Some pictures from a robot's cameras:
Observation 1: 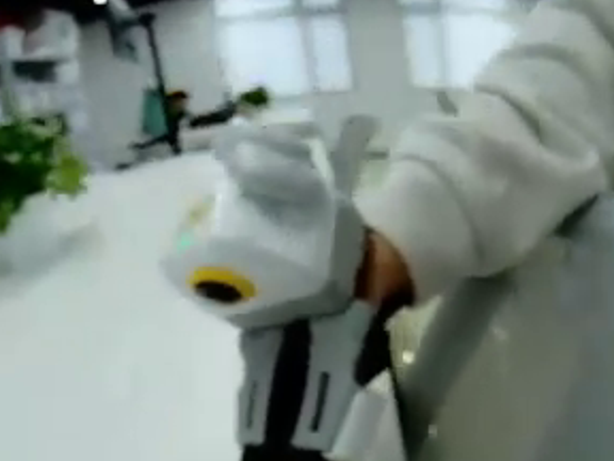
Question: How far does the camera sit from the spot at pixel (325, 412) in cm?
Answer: 17.6 cm

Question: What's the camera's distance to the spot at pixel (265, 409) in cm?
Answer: 20.2 cm

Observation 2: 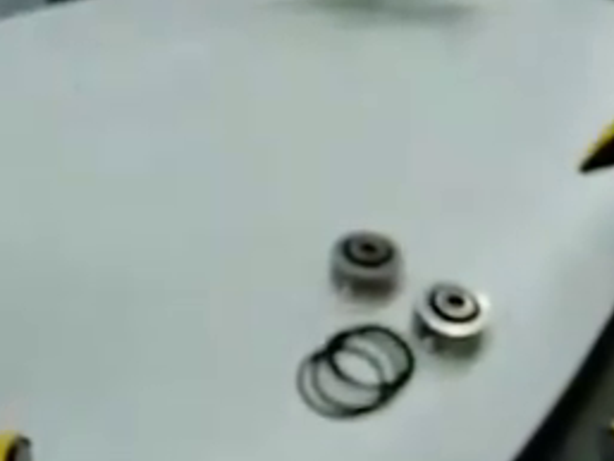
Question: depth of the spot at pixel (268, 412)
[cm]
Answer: 23.1 cm

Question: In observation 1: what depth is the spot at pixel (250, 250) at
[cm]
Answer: 17.1 cm

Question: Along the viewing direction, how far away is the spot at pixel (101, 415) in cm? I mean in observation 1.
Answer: 32.5 cm

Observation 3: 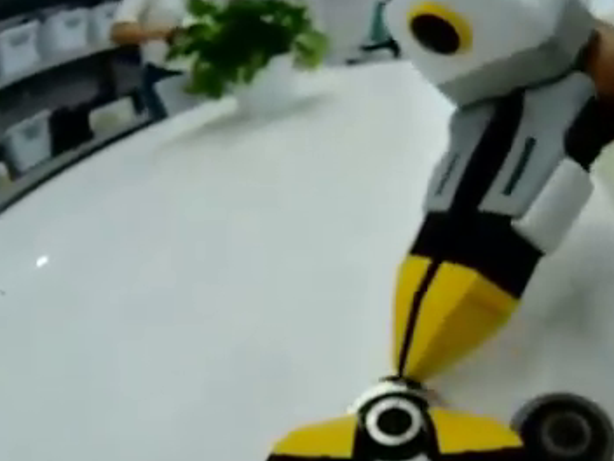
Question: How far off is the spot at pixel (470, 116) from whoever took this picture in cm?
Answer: 16.3 cm

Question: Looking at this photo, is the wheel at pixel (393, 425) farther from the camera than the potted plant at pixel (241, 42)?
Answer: nope

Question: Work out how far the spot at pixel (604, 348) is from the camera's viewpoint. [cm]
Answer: 12.9 cm

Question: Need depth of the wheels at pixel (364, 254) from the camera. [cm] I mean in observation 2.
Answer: 29.5 cm

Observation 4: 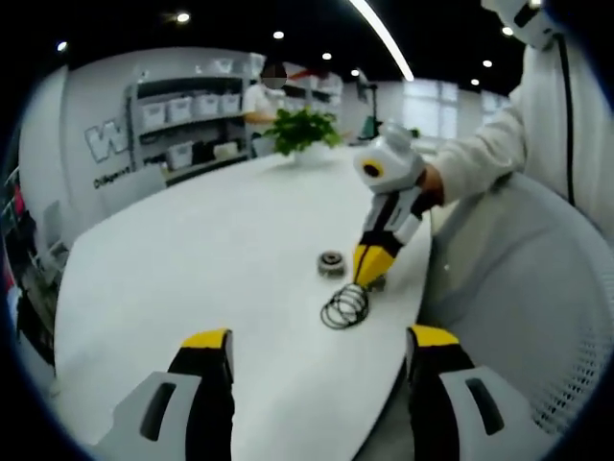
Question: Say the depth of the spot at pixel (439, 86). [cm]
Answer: 309.0 cm

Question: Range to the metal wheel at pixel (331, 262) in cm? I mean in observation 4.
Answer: 28.0 cm

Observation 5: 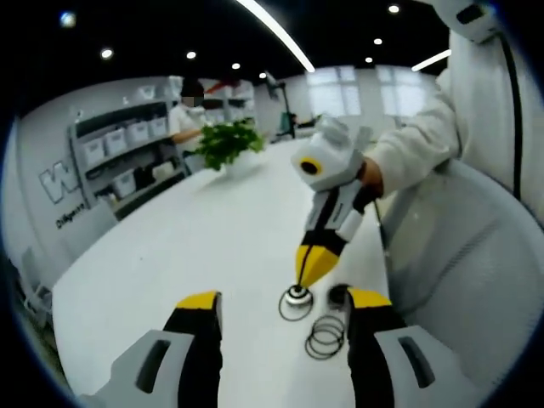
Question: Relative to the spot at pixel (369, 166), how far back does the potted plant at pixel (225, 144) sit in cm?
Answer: 57.5 cm

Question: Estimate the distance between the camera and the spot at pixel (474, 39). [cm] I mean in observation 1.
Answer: 461.2 cm

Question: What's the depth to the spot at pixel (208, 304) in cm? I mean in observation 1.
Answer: 20.1 cm

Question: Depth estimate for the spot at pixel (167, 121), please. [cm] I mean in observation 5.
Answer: 186.0 cm

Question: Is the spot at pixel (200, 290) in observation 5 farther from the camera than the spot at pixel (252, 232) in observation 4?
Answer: nope

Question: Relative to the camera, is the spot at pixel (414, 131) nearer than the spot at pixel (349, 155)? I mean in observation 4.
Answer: nope

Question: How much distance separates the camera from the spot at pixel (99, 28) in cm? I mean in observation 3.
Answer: 171.0 cm

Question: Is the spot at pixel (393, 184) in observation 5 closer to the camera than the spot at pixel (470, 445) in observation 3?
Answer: nope

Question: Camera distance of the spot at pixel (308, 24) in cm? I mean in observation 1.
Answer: 462.1 cm

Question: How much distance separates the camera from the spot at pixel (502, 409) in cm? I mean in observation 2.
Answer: 22.9 cm

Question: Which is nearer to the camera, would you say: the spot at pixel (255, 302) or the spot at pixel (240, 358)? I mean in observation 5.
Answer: the spot at pixel (240, 358)

